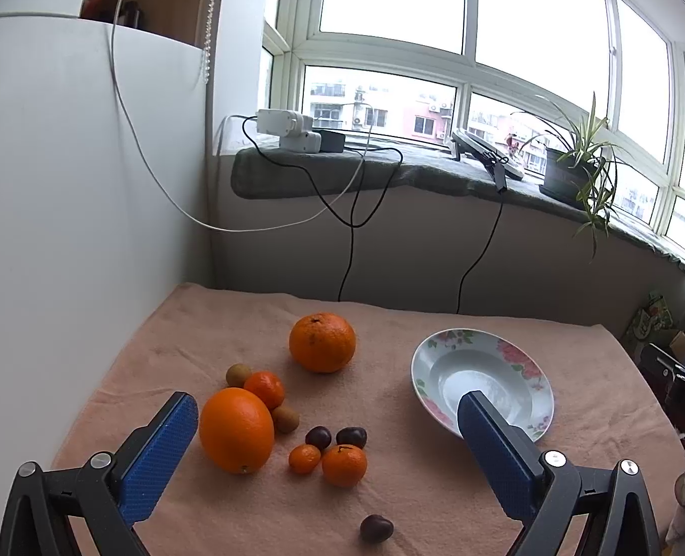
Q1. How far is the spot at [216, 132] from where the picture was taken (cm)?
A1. 49.1 centimeters

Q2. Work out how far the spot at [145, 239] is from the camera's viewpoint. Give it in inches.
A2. 13.5 inches

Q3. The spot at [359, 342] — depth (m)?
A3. 0.383 meters

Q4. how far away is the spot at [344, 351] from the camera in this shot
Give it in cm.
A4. 31.9 centimeters

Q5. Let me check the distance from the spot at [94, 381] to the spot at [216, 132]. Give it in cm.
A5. 45.8 centimeters

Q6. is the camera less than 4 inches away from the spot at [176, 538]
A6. Nope

